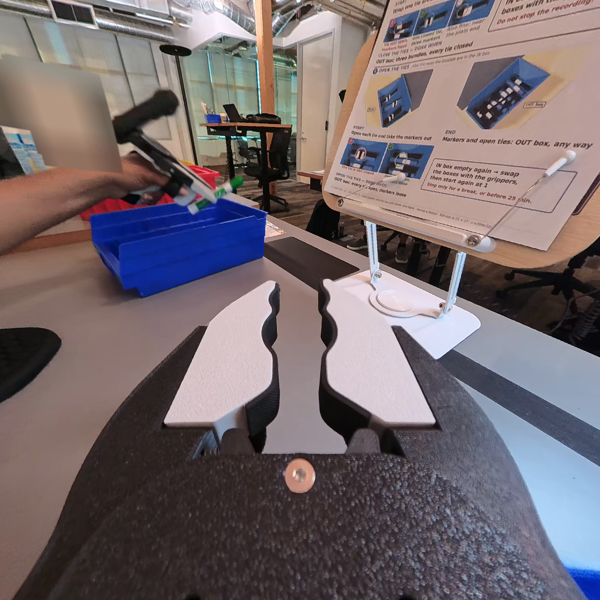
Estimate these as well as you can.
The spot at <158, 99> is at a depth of 0.382 m.
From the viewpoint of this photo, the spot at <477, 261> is 2.416 m away.
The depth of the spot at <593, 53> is 0.201 m.
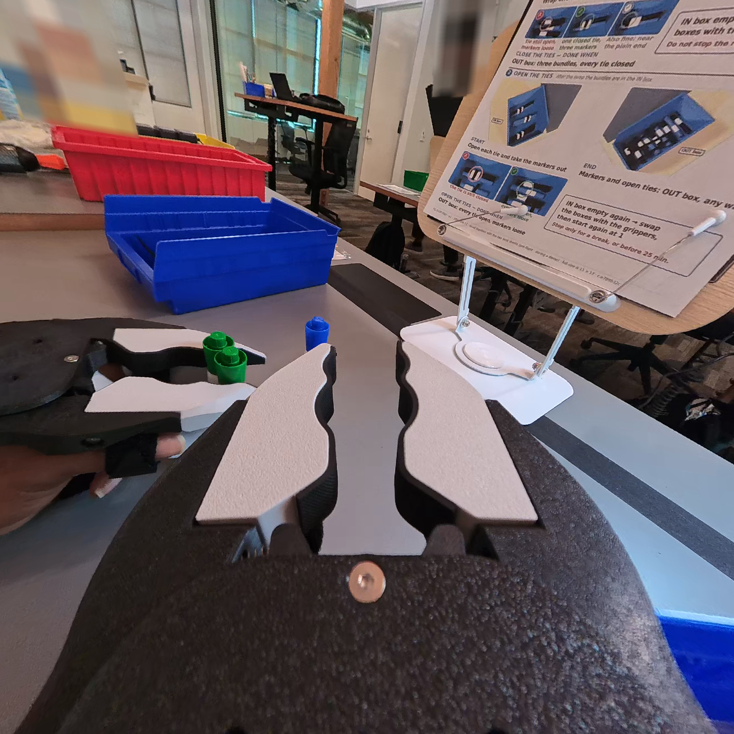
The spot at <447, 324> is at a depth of 0.528 m.
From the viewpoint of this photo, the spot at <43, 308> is 0.383 m away.
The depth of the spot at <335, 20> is 3.470 m.
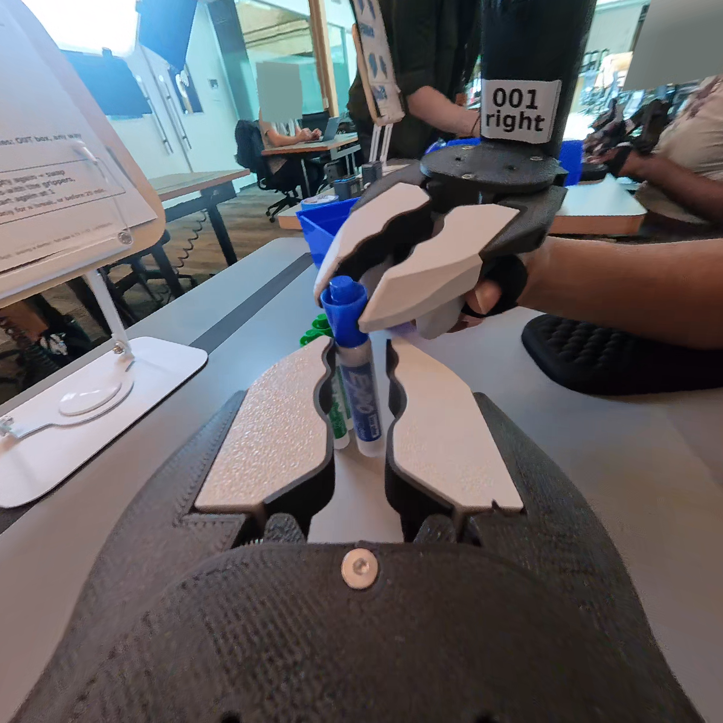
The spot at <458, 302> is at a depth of 0.156 m.
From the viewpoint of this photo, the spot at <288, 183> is 3.467 m away.
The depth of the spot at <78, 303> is 2.407 m.
